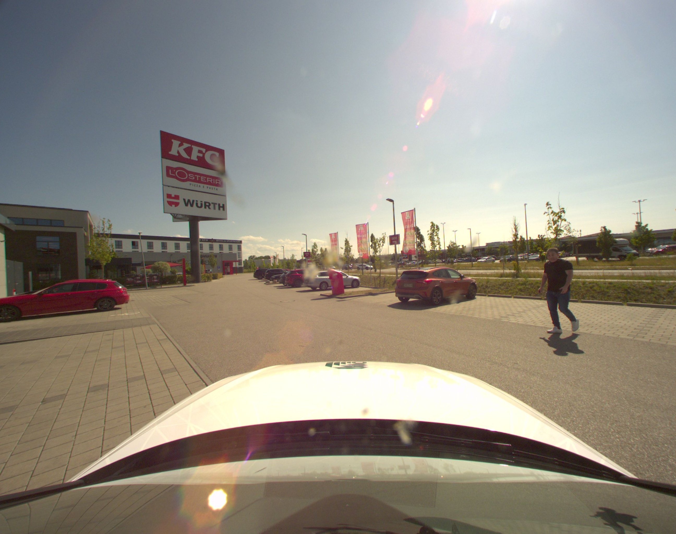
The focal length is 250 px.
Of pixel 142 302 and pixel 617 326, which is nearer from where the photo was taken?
pixel 617 326

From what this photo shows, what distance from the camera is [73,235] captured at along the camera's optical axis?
2804 centimetres

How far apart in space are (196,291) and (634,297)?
29926 mm

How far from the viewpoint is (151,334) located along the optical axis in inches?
258

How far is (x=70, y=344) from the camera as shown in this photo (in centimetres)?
581

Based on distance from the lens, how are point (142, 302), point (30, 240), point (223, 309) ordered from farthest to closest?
point (30, 240)
point (142, 302)
point (223, 309)

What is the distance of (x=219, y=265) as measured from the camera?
7553 centimetres

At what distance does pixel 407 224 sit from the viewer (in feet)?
76.1

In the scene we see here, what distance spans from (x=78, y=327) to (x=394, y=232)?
1528 cm

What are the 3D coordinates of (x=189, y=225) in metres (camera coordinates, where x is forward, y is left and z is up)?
(35.64, 21.55, 5.60)

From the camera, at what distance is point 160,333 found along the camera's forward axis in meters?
6.79

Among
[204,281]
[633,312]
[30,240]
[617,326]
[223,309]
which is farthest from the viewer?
[204,281]

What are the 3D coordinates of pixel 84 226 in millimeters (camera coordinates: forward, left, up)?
(31107, 31738, 4736)

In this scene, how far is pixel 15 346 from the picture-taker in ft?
19.4

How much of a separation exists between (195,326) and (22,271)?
85.4ft

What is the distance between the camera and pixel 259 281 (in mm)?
38044

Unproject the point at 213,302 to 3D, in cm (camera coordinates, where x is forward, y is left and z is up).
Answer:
(1353, 690, -196)

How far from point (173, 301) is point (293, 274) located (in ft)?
31.1

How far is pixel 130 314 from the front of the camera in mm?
10442

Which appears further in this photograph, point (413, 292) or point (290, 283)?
point (290, 283)

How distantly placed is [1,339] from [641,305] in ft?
59.8

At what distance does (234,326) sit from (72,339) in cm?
378

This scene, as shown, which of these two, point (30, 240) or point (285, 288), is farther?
point (30, 240)
